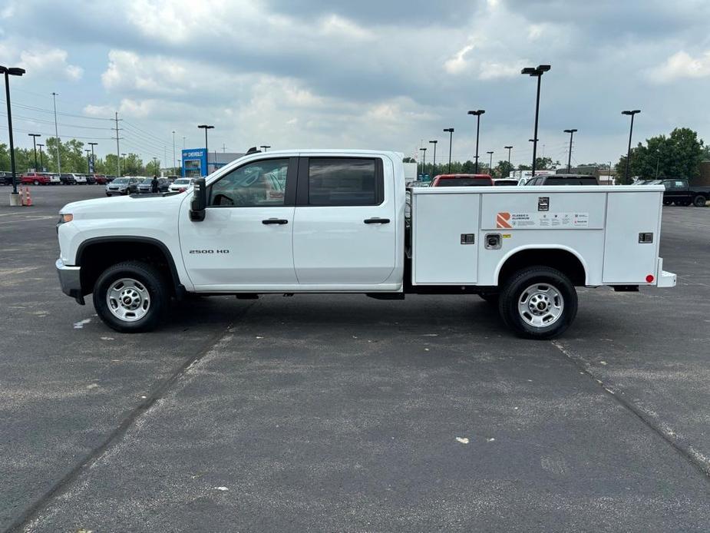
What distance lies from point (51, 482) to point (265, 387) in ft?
6.32

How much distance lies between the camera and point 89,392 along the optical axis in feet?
16.2

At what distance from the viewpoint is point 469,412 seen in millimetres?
4543

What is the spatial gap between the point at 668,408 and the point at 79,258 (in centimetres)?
610

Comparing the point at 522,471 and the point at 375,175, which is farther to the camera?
the point at 375,175

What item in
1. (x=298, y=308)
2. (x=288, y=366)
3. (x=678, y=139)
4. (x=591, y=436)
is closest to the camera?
(x=591, y=436)

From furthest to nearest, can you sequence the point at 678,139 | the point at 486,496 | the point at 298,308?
1. the point at 678,139
2. the point at 298,308
3. the point at 486,496

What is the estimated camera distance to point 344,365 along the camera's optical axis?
5.68 m

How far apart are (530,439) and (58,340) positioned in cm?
518

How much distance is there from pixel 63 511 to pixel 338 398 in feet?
7.33

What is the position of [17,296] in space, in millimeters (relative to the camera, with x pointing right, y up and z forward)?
(-5160, -451, 8875)

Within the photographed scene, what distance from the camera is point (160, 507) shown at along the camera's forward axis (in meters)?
3.23

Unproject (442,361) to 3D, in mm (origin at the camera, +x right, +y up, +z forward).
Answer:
(880, -953, 5840)

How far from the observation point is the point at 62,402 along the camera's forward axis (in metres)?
4.70

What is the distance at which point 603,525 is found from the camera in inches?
121

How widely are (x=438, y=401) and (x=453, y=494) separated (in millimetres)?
1420

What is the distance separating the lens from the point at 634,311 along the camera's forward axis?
823cm

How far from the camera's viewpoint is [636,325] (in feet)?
24.3

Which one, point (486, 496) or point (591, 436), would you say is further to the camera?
point (591, 436)

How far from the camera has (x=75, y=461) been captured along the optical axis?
3727 mm

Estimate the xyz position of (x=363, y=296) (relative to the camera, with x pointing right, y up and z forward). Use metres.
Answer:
(0.13, -0.47, 9.07)

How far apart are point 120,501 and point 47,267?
9833 millimetres
